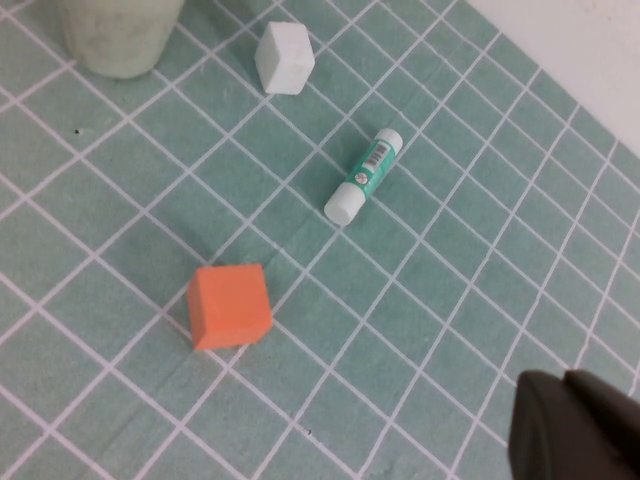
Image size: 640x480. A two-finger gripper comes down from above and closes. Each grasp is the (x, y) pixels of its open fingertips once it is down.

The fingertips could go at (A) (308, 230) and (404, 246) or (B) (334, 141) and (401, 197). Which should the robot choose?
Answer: B

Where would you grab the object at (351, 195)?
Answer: [[338, 160], [385, 198]]

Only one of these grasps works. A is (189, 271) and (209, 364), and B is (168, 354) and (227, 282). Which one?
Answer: A

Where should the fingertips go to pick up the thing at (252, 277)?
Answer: [[201, 249], [240, 383]]

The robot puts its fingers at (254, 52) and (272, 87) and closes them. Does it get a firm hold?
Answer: No

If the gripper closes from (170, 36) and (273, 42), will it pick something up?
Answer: No

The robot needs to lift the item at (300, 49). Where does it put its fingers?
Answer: [[234, 51], [320, 81]]

